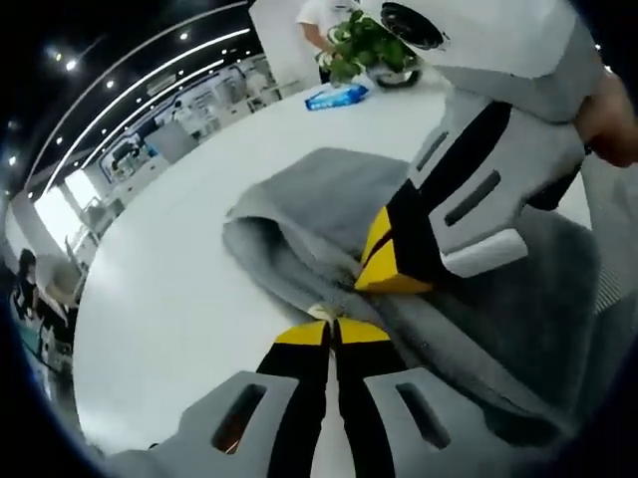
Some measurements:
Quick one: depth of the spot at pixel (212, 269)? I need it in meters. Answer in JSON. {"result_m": 0.189}
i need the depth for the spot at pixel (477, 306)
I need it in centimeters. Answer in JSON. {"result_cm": 10.0}
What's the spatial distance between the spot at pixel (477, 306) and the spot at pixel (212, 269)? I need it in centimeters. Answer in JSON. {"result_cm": 22.5}
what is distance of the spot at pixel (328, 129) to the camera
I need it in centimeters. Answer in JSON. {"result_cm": 36.8}
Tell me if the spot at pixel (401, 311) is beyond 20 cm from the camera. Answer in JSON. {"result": false}
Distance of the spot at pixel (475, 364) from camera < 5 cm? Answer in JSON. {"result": false}
